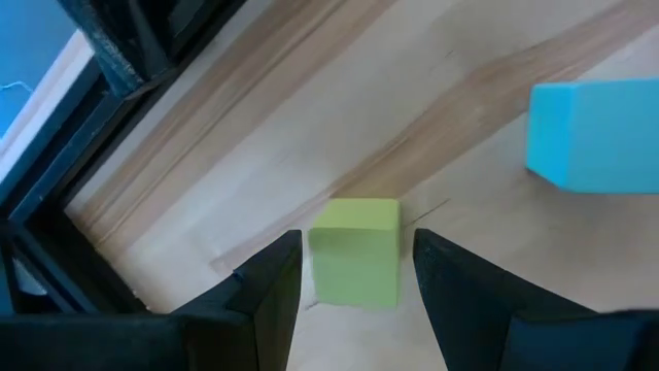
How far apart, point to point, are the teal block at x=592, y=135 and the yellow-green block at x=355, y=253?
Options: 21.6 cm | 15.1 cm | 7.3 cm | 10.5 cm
7.3 cm
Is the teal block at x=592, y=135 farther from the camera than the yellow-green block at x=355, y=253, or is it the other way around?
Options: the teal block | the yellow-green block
the yellow-green block
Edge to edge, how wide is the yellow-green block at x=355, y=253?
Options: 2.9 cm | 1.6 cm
2.9 cm
